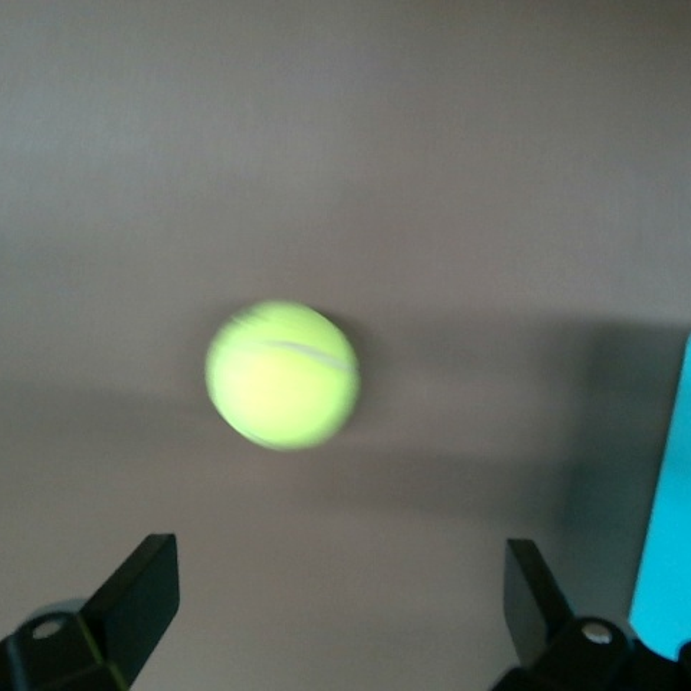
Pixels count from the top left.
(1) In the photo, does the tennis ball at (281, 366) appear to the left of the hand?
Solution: yes
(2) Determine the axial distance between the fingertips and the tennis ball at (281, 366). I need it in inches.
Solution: 3.7
